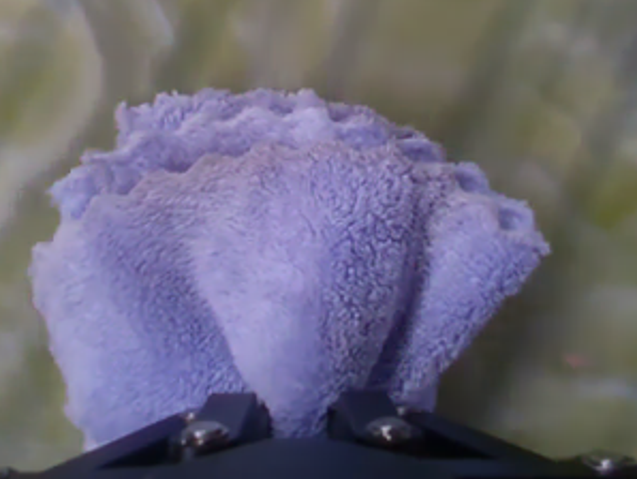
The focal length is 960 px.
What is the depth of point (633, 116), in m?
0.285
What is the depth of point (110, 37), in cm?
27.6
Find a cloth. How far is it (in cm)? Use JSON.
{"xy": [283, 261], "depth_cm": 17.7}
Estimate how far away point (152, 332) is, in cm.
18.3
